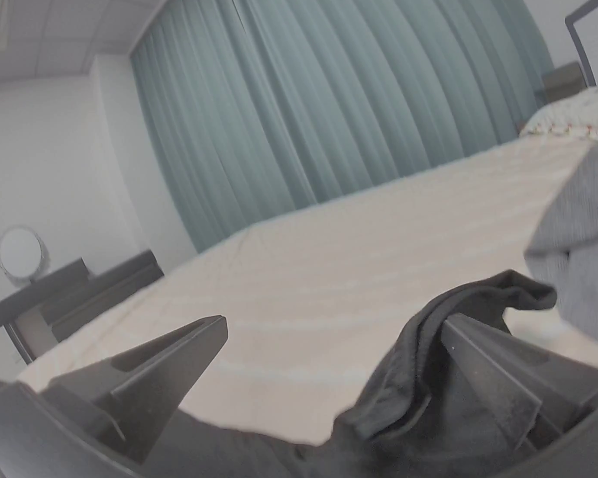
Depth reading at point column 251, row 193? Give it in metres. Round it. 1.77 m
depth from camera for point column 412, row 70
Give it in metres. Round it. 0.91 m
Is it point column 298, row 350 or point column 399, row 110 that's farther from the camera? Point column 399, row 110
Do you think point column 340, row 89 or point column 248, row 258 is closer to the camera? Point column 248, row 258
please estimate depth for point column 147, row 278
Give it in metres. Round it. 1.99 m
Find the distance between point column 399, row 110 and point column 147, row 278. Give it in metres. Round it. 2.51 m
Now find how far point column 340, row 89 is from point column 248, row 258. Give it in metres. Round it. 1.12 m
